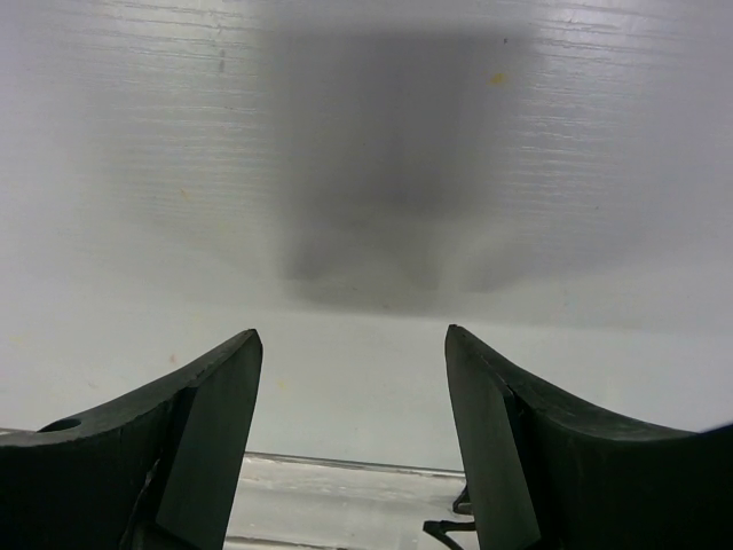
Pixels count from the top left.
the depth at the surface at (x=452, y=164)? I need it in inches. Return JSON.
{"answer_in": 4.6}

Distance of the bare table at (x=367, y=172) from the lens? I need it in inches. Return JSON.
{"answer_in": 4.7}

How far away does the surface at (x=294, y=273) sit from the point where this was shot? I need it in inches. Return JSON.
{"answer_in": 6.2}

